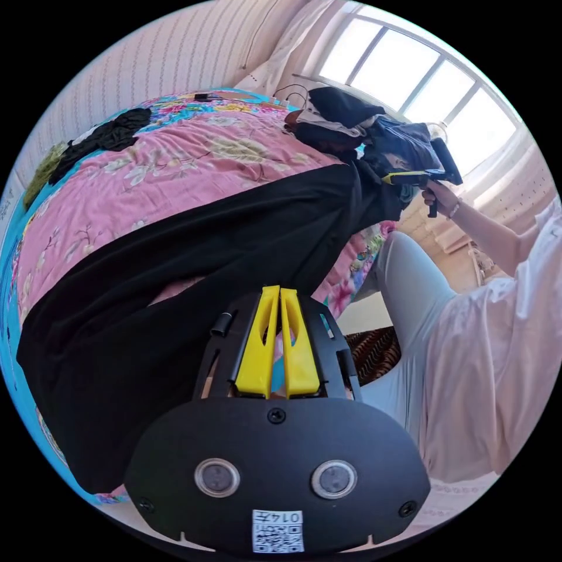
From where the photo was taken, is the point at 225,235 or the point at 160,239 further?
the point at 225,235

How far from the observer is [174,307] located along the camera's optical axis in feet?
0.567

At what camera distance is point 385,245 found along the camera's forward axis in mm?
470

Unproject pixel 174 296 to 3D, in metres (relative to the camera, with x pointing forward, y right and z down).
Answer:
(0.179, -0.133, 0.012)

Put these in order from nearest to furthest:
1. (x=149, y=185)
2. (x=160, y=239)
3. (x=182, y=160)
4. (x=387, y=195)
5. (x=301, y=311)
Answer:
(x=301, y=311) → (x=160, y=239) → (x=149, y=185) → (x=182, y=160) → (x=387, y=195)

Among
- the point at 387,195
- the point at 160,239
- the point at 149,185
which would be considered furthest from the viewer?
the point at 387,195

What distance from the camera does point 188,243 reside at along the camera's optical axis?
21.5cm

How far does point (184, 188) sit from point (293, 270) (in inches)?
10.72

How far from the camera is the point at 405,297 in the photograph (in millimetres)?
349

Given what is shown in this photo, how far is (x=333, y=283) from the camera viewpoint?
0.998 ft

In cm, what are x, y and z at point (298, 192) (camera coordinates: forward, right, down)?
(32.3, 3.7, -20.3)

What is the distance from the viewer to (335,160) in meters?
0.463

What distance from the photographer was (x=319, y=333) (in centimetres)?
8.4

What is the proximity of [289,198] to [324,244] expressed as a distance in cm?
12.0

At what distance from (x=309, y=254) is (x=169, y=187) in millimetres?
311

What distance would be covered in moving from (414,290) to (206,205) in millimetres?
495

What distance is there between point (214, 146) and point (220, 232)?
12.67 inches

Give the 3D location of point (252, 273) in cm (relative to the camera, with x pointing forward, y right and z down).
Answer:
(22.3, -4.1, -1.8)

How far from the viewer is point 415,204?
1127mm

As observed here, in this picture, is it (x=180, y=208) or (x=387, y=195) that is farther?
(x=387, y=195)

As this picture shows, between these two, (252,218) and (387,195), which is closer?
(252,218)

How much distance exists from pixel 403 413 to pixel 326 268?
10.91 inches

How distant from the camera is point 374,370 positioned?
342 millimetres
